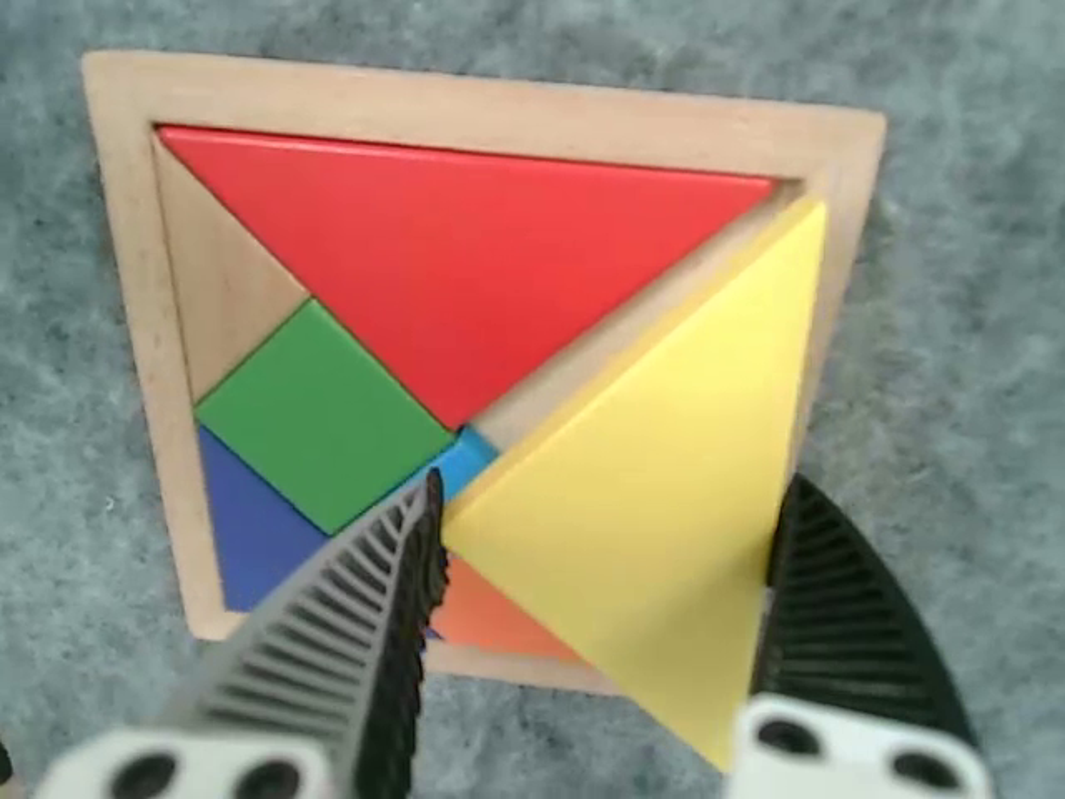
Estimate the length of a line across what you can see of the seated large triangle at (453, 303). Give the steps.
Real size ≈ 4.7 cm
Edges: (443, 423), (467, 154)
Size in the image = sqrt((467 - 443)^2 + (423 - 154)^2) = 270 px
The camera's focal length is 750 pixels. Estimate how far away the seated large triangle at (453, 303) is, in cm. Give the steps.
Depth = focal length * real size / size in the image = 750 * 4.7 / 270 = 13.1 cm
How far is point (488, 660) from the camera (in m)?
0.164
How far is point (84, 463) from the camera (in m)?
0.162
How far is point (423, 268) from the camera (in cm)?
12.5
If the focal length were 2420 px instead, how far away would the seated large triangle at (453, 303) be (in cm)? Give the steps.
Depth = focal length * real size / size in the image = 2420 * 4.7 / 270 = 42.1 cm
